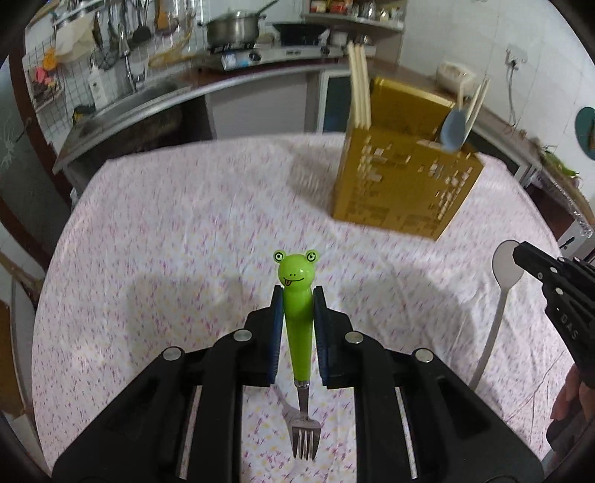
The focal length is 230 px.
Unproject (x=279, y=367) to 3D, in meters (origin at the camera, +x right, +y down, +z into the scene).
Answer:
(-0.016, 0.115, 0.179)

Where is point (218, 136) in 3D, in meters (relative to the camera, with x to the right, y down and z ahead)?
(-0.331, -0.419, 0.854)

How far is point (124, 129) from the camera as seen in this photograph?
0.570 metres

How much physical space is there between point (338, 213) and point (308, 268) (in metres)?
0.172

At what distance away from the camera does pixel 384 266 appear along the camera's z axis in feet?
0.805

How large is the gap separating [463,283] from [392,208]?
0.452 feet

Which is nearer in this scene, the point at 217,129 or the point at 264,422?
the point at 264,422

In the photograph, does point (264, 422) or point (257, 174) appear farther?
point (257, 174)

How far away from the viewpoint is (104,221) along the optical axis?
0.846ft

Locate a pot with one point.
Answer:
[232,29]

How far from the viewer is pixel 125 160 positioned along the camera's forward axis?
0.355 meters

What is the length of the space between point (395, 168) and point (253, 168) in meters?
0.209

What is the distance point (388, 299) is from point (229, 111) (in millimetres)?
914

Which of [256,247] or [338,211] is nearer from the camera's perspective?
[256,247]

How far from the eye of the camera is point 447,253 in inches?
10.22

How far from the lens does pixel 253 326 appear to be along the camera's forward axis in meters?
0.086

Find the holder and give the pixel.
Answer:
(397, 189)

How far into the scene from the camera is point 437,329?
0.199m

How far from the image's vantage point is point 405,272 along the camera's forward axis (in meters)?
0.241

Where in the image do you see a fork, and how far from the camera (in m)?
[298,334], 0.117 m
